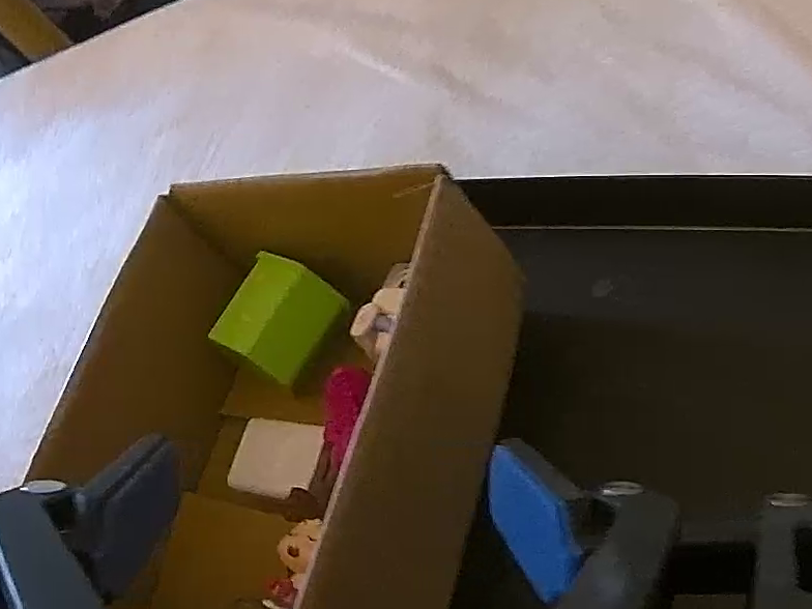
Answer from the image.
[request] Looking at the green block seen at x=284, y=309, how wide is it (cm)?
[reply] 4.3 centimetres.
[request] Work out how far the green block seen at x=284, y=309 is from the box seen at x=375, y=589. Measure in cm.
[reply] 13.7 centimetres.
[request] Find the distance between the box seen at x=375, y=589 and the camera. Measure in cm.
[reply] 22.6 centimetres.
